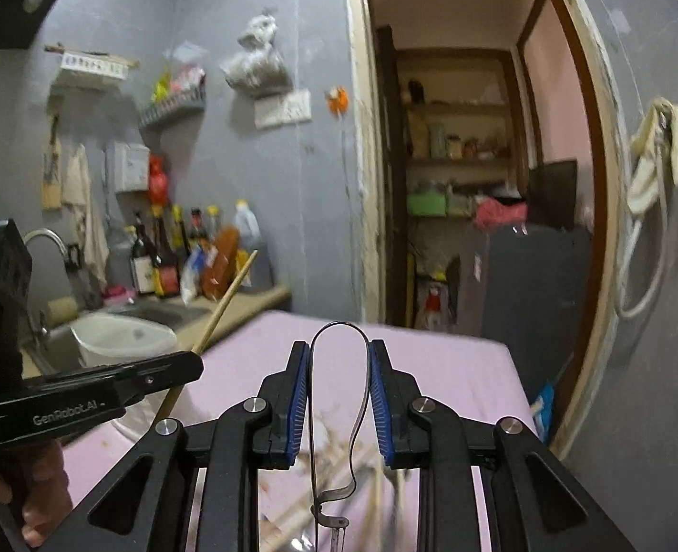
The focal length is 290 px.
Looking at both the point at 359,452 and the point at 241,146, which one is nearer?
the point at 359,452

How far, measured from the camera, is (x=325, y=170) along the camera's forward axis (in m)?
0.73

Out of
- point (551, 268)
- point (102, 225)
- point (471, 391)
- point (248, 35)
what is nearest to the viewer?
point (471, 391)

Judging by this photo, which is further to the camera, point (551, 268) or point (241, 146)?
point (551, 268)

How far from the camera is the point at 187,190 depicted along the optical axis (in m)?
0.88

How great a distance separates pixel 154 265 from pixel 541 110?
6.590 ft

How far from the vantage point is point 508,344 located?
3.338 feet

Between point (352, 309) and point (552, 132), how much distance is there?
4.716ft

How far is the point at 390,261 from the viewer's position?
2.938 ft

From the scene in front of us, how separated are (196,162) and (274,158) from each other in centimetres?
31.2

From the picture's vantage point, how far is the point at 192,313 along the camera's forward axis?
64.1cm

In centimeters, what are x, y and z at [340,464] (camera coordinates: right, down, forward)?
(0.2, 18.1, 23.9)

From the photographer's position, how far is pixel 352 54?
628 mm

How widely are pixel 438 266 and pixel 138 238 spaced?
1.77 meters

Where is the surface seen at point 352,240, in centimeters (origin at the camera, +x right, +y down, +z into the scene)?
(3.5, -9.2, 75.6)

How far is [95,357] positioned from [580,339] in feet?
3.75

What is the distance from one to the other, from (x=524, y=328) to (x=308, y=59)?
120.3 cm

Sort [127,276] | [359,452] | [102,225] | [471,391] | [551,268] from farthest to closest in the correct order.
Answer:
[551,268] > [127,276] > [102,225] > [471,391] > [359,452]

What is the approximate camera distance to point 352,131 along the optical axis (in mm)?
685

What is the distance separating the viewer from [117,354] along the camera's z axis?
0.641 feet

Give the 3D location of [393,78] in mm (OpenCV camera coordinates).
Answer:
(307, -1101, 1349)

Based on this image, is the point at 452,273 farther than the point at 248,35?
Yes

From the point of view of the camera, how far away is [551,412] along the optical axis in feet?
2.66
